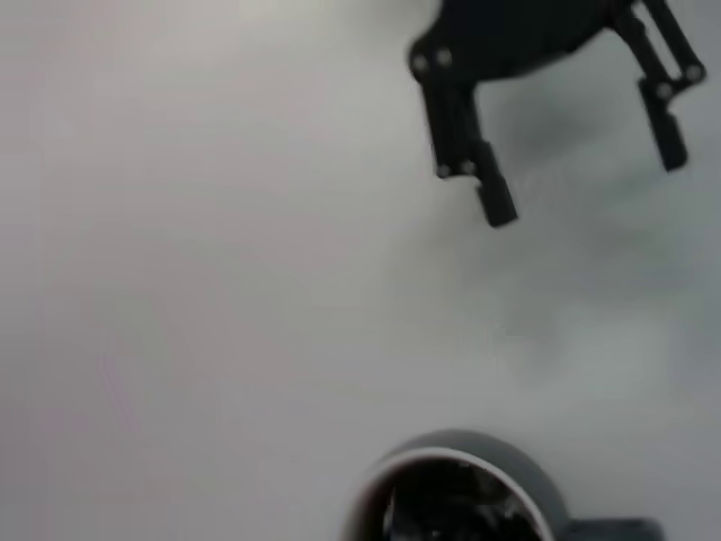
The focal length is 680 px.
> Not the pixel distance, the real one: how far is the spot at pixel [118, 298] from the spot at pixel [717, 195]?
about 31.9 cm
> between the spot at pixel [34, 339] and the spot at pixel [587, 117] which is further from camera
the spot at pixel [34, 339]
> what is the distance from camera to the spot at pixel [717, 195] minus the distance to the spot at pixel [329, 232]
about -4.9 cm
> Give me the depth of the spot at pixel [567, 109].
about 35.0 cm
